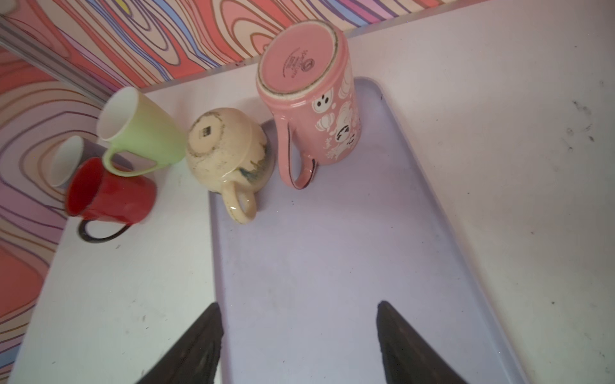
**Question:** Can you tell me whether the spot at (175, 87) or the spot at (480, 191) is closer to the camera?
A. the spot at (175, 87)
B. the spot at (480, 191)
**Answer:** B

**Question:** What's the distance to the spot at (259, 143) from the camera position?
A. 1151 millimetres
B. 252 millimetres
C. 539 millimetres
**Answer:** B

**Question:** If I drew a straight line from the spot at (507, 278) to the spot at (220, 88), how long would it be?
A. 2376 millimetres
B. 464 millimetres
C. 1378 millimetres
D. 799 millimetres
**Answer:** B

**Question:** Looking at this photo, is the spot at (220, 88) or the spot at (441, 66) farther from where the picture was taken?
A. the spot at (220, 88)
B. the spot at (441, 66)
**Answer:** A

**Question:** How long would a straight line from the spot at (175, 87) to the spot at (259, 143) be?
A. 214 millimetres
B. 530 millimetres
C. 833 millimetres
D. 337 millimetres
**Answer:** D

